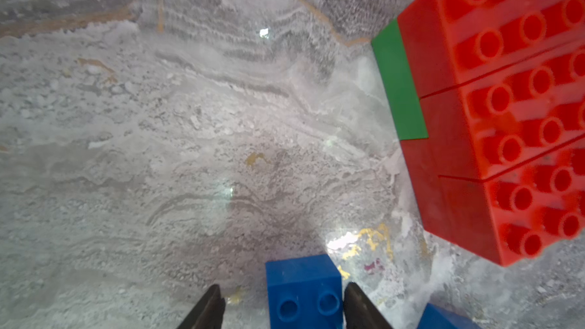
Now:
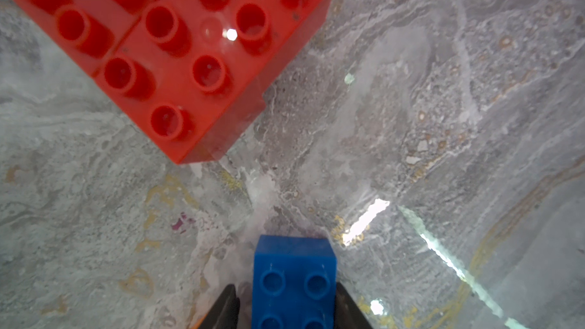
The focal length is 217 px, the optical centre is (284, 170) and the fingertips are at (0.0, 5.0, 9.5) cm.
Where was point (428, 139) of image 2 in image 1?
[556, 279]
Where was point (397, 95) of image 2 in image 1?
[552, 243]
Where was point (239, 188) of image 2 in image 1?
[428, 258]
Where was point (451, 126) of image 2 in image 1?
[571, 277]
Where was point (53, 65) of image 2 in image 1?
[336, 88]
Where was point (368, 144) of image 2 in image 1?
[522, 266]
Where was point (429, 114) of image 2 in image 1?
[563, 263]
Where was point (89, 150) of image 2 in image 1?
[331, 173]
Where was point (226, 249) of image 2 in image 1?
[395, 301]
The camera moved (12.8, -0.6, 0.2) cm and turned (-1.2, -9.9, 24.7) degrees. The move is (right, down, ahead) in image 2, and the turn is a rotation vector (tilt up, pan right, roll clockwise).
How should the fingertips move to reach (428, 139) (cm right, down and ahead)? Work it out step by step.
Same point in image 1: (556, 279)
Lens distortion: small
With the camera's turn undone = (556, 279) rotated by (1.2, 9.9, -24.7) degrees = (709, 136)
Parallax in x = 709 - 428 = 281 px
Pixels from centre = 709 - 284 = 425 px
Depth = (focal length × move right - pixels from centre × move ahead) / parallax = (217 × 12.8 - 425 × 0.2) / 281 = (2777.6 - 85) / 281 = 2692.6 / 281 = 9.6 cm
Right of the camera = (x - centre x) × depth / focal length = (428 - 284) × 9.6 / 217 = 6.4 cm
Down from the camera = (y - centre y) × depth / focal length = (139 - 170) × 9.6 / 217 = -1.4 cm
From the fingertips = (right, down, depth) - fingertips = (6.4, -1.4, 9.6) - (0.0, 5.0, 9.5) = (6.4, -6.4, 0.1) cm
Between the fingers? no
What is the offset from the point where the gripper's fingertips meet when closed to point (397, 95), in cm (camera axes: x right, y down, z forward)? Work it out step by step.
Same point in image 1: (552, 243)
Lens distortion: small
With the camera's turn undone = (552, 243) rotated by (1.2, 9.9, -24.7) degrees = (681, 96)
Parallax in x = 681 - 397 = 284 px
Pixels from centre = 681 - 284 = 397 px
Depth = (focal length × move right - pixels from centre × move ahead) / parallax = (217 × 12.8 - 397 × 0.2) / 284 = (2777.6 - 79.4) / 284 = 2698.2 / 284 = 9.5 cm
Right of the camera ≈ 5.0 cm
Down from the camera ≈ -3.1 cm
From the fingertips = (right, down, depth) - fingertips = (5.0, -3.1, 9.5) - (0.0, 5.0, 9.5) = (5.0, -8.1, 0.0) cm
Between the fingers? no
